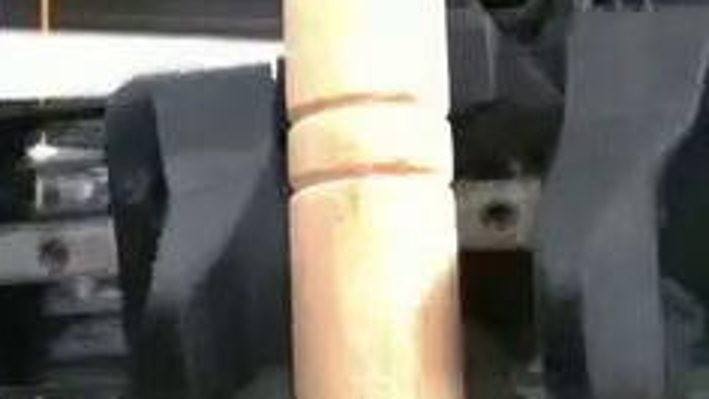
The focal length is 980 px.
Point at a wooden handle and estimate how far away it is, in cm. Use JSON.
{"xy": [368, 46], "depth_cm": 9.6}
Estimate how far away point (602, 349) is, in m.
0.101
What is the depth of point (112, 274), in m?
0.179
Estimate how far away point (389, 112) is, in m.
0.095
